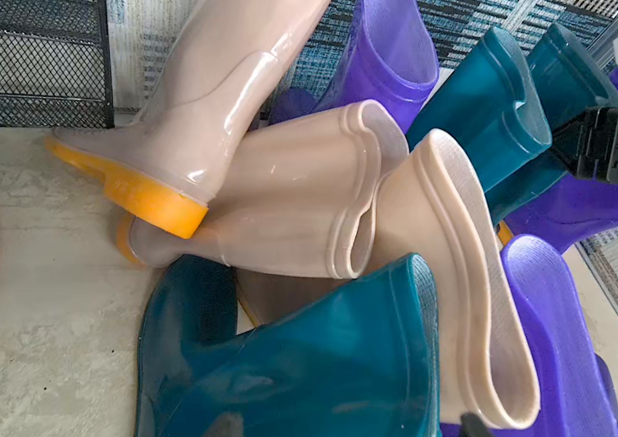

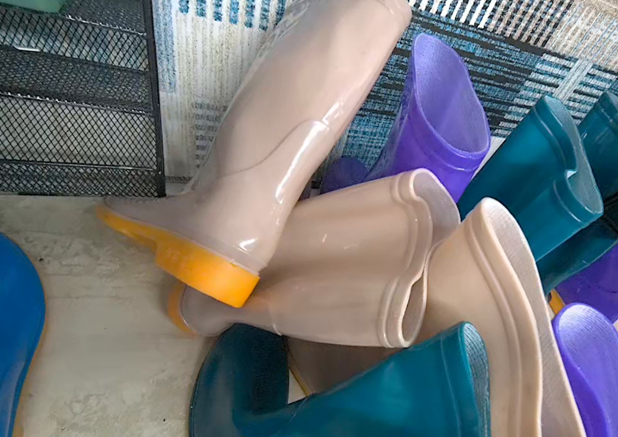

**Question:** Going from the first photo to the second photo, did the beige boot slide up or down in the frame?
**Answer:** Down

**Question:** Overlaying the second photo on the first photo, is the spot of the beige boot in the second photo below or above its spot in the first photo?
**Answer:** Below

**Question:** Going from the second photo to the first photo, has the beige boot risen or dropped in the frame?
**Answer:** Risen

